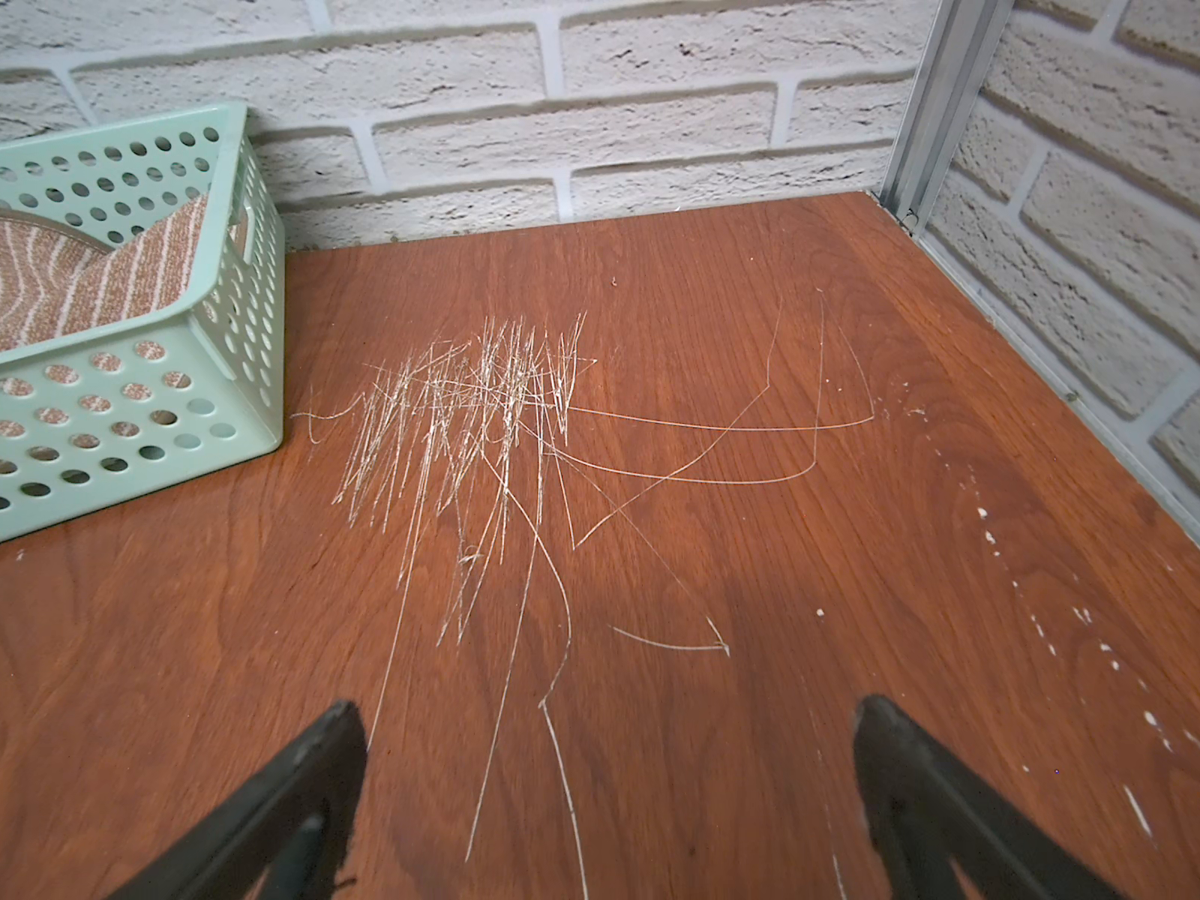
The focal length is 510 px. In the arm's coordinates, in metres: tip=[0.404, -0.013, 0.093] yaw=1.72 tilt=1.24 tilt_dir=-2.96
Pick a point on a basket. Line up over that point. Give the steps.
Basket: at (26, 457)
Going straight down, the gripper lands at: (641, 822)
Offset right in the picture ≈ -0.248 m
Offset up in the picture ≈ 0.106 m
Picture right, in the arm's axes = (cos(yaw), sin(yaw)) = (cos(1.72), sin(1.72)) = (-0.149, 0.989)
Picture up, in the arm's axes = (-sin(yaw), cos(yaw)) = (-0.989, -0.149)
Move = offset right × picture right + offset up × picture up = -0.248 × (-0.149, 0.989) + 0.106 × (-0.989, -0.149) = (-0.068, -0.261) m
New position = tip + move = (0.404, -0.013) + (-0.068, -0.261) = (0.336, -0.274) m
Length of the move = √((-0.068)² + (-0.261)²) = 0.270 m
Lined up already (within 0.02 m)? 0.270 ≥ 0.02, so no
